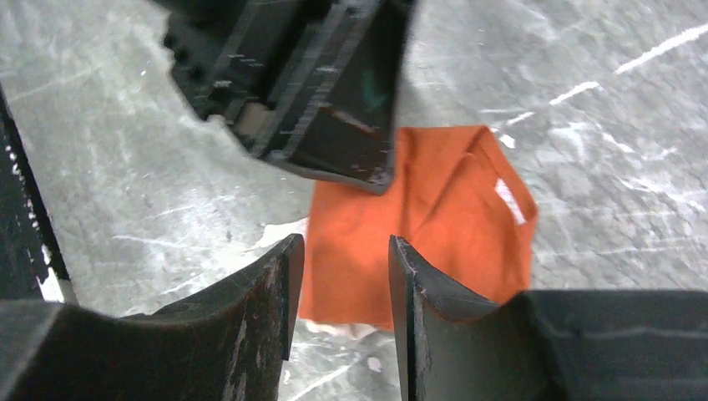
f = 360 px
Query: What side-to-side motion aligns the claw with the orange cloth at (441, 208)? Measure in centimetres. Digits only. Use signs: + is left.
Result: -4.8
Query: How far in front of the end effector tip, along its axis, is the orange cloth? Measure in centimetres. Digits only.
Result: 3.9
